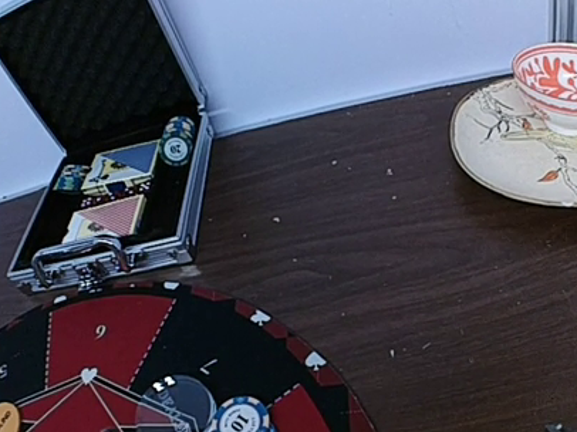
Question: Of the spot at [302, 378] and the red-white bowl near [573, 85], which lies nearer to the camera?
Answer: The spot at [302, 378], I think.

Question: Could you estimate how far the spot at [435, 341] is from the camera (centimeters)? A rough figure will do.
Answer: It's about 31 centimeters away.

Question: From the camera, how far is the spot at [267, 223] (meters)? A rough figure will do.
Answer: Maybe 0.43 meters.

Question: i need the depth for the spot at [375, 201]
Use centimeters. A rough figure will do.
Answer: The depth is 42 centimeters.

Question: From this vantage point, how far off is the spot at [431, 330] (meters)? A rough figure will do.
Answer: I'd say 0.31 meters.

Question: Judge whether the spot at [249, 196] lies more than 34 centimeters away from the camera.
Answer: yes

